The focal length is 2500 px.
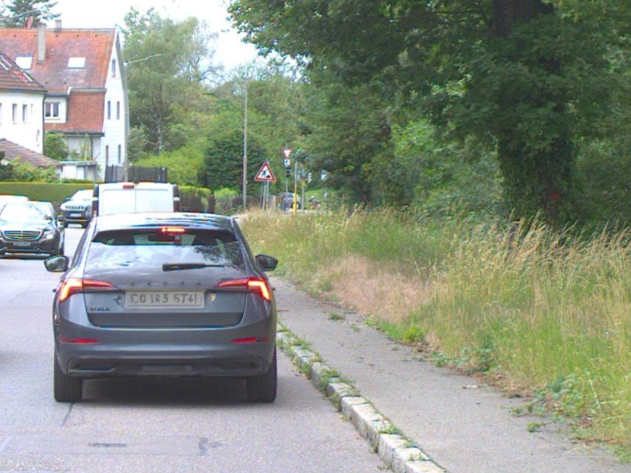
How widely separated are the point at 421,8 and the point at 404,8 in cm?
29

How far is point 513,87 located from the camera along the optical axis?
34.8 meters

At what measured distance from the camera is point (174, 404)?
19.5m

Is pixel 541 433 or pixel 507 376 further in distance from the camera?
pixel 507 376

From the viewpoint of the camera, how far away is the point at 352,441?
16757 mm

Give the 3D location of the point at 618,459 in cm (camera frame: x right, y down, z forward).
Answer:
(172, 126, 1430)

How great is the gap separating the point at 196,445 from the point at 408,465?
1.94m

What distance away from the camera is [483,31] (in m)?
37.5

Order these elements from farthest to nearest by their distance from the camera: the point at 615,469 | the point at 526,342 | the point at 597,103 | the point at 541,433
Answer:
the point at 597,103
the point at 526,342
the point at 541,433
the point at 615,469

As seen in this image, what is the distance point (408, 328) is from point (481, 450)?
43.2 feet

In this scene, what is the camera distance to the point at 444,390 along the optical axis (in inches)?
773

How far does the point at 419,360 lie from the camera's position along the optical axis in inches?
926

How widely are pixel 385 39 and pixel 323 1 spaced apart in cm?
104

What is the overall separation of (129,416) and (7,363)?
6.28 m

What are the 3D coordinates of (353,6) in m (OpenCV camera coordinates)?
(0.51, -3.13, 34.27)

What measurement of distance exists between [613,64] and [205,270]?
21.4 metres

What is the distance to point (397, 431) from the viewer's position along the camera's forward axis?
16107 millimetres

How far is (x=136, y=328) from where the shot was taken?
18098 millimetres

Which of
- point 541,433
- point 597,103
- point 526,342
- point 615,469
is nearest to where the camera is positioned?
point 615,469

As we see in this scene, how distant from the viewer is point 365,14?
34.2m

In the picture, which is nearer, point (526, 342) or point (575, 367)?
point (575, 367)

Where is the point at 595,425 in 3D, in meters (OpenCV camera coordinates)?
(1.70, 1.15, 15.34)

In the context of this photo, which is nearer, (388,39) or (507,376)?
(507,376)
